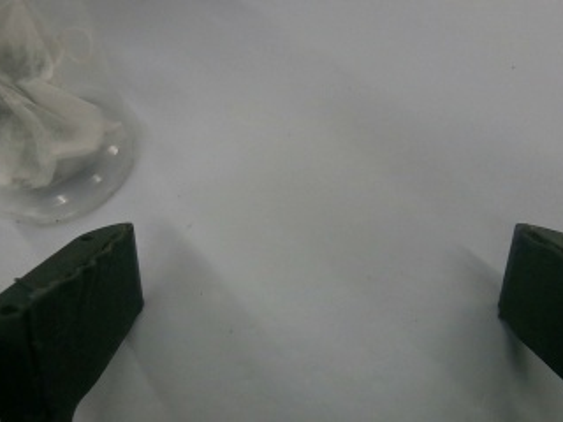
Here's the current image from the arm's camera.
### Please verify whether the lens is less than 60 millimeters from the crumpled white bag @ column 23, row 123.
No

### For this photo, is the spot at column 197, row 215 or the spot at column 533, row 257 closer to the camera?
The spot at column 533, row 257

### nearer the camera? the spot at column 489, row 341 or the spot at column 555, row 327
The spot at column 555, row 327

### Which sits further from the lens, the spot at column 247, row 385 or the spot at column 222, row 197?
The spot at column 222, row 197

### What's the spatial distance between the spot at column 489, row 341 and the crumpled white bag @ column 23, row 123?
126 millimeters

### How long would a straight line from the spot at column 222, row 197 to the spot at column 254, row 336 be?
40 millimeters

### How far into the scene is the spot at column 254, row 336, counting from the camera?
93 millimeters

